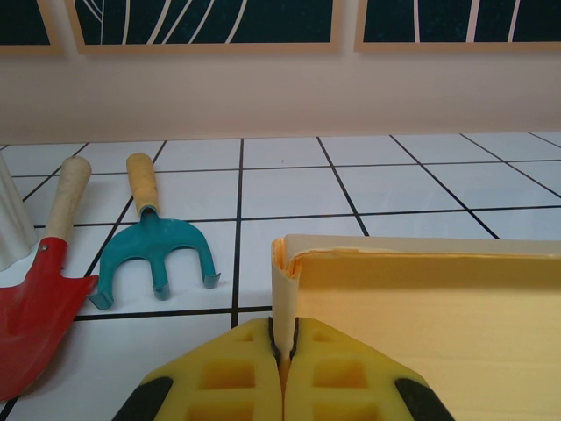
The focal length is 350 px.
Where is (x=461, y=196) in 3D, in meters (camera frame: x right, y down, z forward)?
(0.171, -0.015, 0.323)

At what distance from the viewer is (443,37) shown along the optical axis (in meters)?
0.45

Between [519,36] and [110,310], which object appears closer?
[110,310]

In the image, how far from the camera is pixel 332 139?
45.7cm

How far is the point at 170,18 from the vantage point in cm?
41.8

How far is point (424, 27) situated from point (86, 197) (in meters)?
0.45

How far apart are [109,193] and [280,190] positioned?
163 mm

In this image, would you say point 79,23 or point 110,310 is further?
point 79,23

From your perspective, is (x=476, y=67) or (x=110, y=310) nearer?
(x=110, y=310)

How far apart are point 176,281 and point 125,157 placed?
239 millimetres

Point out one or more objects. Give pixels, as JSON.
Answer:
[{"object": "plain pale skirting band", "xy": [280, 97]}]

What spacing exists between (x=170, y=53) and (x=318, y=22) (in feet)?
0.62

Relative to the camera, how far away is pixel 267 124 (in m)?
0.49

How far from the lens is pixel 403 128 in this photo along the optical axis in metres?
0.50

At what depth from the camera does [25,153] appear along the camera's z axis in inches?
16.52

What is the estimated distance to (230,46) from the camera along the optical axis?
0.44 metres

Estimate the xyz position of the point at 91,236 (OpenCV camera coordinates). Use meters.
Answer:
(-0.146, 0.019, 0.268)

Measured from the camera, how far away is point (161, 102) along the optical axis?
463 millimetres
